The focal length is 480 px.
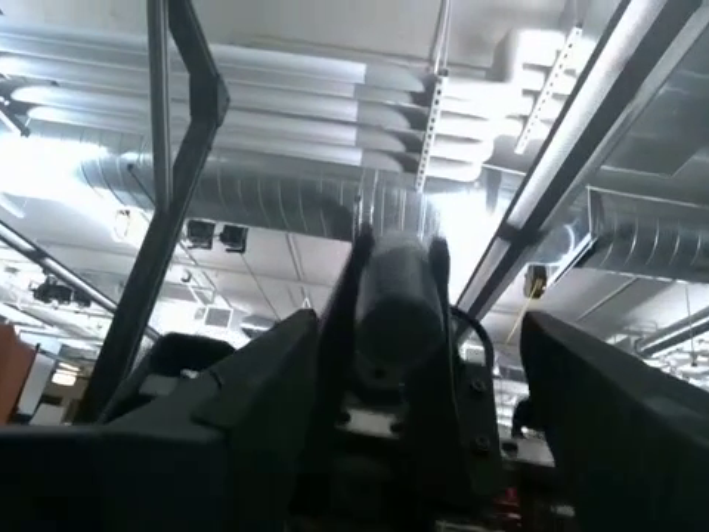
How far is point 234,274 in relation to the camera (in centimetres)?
473.0

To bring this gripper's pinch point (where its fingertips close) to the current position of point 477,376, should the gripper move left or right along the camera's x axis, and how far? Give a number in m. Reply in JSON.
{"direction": "right", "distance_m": 0.021}

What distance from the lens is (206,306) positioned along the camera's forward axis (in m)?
5.262

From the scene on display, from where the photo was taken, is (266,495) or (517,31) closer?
(266,495)

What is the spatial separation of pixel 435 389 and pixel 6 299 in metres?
6.013

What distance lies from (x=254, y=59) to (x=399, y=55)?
684mm

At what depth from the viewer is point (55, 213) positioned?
385.3 cm

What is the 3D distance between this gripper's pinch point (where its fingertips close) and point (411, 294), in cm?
1.2

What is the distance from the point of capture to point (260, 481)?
7.0 cm

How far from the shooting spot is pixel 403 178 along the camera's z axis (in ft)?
9.237

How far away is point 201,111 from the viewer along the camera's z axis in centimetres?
88.9

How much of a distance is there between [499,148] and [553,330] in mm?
2601

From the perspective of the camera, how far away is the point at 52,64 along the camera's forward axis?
2474 mm

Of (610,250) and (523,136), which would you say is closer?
(523,136)

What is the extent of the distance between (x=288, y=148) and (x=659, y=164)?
1978mm

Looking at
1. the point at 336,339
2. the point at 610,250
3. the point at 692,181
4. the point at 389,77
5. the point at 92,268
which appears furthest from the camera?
the point at 92,268

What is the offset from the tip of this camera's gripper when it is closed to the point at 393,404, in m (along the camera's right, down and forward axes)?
(-0.003, 0.022, 0.030)

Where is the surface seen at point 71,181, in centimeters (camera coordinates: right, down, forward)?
(-183.8, -55.4, 316.0)

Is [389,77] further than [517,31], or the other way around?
[389,77]

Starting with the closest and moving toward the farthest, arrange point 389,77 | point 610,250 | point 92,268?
point 389,77, point 610,250, point 92,268

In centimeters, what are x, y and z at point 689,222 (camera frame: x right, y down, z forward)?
(189.9, -24.7, 261.2)

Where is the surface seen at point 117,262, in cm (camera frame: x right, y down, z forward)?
(-218.2, -3.5, 448.2)

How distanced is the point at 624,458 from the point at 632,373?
0.013 meters

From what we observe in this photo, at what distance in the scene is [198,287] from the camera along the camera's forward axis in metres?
4.905

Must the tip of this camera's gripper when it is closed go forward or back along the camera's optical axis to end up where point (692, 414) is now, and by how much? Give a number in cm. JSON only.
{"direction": "back", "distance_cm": 4.8}

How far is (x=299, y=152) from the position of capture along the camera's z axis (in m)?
2.768

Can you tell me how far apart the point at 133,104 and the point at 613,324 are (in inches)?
172.46
